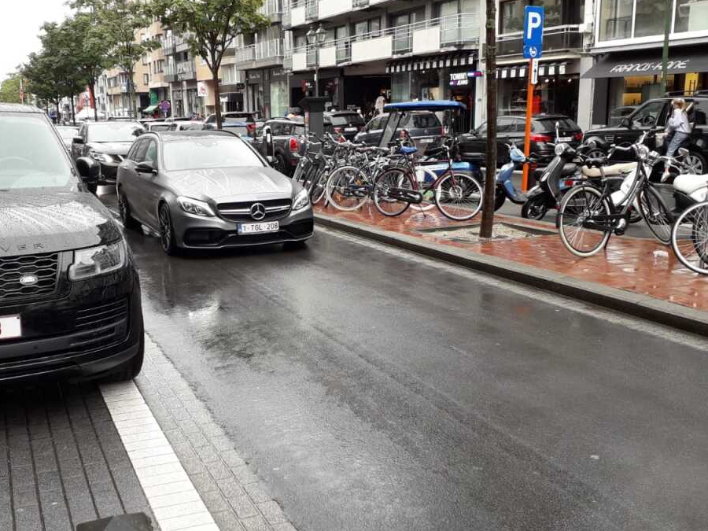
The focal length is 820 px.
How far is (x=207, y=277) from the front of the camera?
351 inches

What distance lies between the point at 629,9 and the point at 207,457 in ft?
93.7

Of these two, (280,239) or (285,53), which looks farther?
(285,53)

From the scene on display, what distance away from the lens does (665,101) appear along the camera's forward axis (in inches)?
714

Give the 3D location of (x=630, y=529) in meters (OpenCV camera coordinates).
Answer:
(1.15, 1.10, 3.48)

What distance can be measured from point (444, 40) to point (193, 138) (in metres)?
28.0

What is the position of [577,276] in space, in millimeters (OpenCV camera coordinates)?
(2165, 110, 8187)

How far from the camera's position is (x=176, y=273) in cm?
916

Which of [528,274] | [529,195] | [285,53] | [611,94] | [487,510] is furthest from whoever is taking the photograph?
[285,53]

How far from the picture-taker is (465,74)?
36.8 metres

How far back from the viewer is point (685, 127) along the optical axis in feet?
54.8

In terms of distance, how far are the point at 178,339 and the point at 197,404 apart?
1.55m

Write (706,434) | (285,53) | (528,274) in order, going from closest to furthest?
(706,434) → (528,274) → (285,53)

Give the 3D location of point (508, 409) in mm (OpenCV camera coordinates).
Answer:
(896, 839, 4844)

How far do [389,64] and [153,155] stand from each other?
3364cm

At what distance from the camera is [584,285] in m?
7.77

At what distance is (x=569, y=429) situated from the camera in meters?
4.55

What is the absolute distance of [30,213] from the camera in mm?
4656

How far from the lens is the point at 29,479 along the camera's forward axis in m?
3.80

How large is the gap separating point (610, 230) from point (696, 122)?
28.9ft

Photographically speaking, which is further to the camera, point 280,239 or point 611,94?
point 611,94

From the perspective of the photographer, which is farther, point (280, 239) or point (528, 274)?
point (280, 239)

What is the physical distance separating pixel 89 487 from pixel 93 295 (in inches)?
46.1
